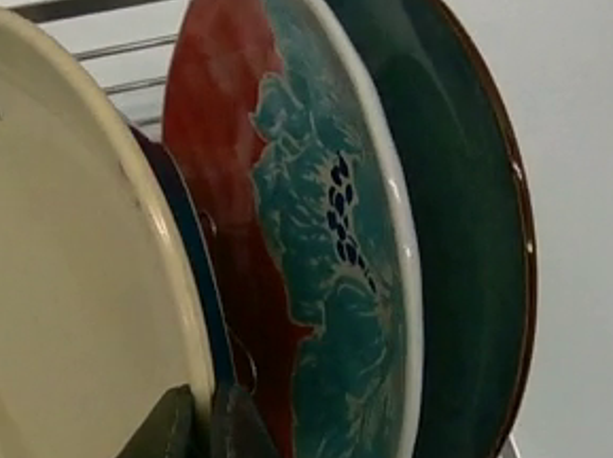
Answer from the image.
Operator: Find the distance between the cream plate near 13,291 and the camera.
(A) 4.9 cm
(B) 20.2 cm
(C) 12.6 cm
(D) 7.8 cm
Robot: B
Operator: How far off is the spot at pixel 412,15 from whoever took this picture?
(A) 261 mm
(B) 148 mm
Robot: A
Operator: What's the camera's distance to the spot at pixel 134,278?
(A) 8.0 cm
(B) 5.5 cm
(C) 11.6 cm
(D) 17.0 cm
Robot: D
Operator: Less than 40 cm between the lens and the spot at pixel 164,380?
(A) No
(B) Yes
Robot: B
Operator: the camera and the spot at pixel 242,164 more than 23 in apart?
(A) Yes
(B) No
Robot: B
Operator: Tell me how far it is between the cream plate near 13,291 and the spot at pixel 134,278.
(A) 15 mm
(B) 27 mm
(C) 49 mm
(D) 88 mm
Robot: C
